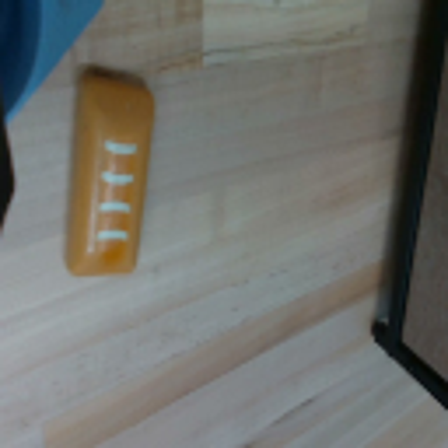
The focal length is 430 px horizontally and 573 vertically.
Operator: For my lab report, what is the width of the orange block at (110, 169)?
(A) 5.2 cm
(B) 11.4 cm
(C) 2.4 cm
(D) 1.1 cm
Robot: A
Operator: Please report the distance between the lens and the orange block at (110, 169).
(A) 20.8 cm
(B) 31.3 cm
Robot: B
